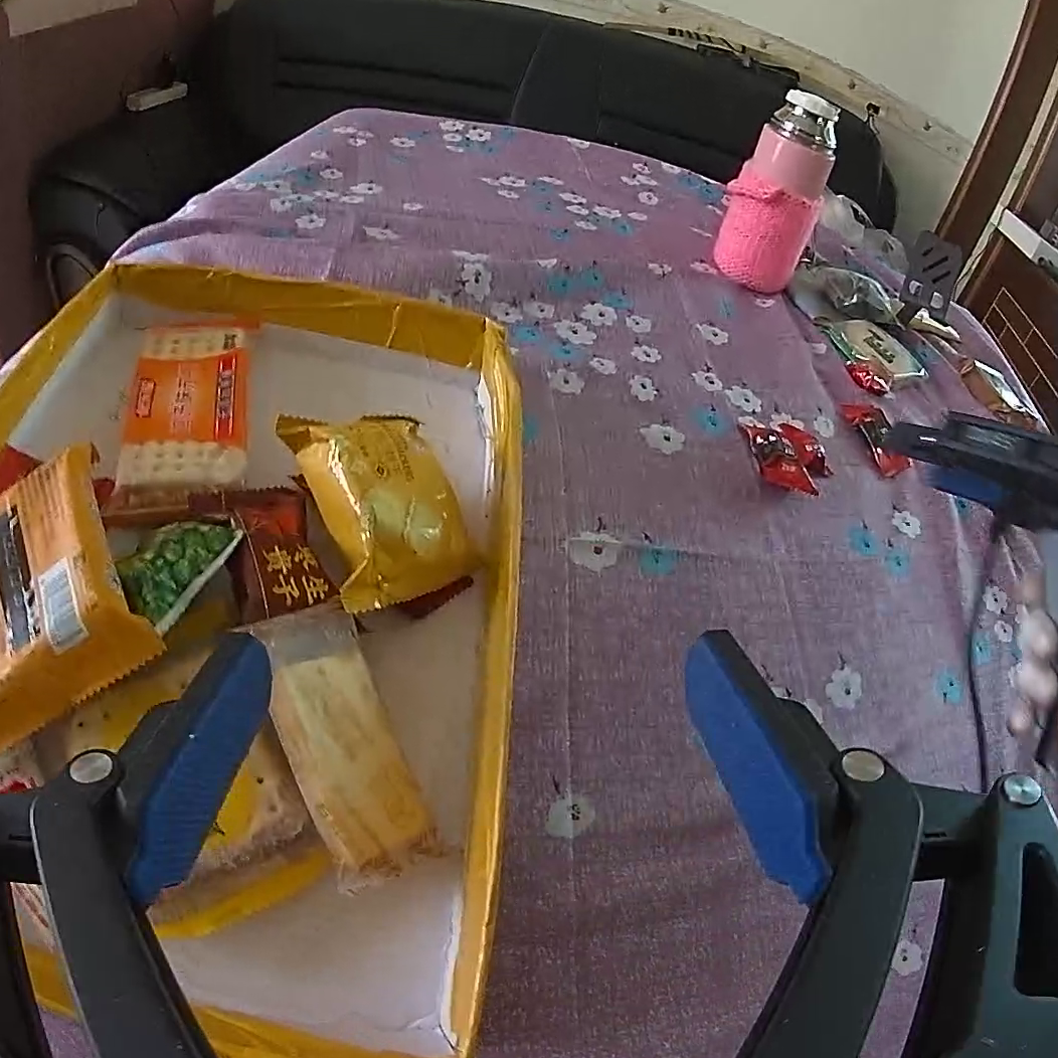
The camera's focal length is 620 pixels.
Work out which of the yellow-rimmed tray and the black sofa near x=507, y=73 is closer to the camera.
yellow-rimmed tray
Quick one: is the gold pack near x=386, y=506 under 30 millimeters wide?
no
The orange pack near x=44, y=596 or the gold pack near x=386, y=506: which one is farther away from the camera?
gold pack
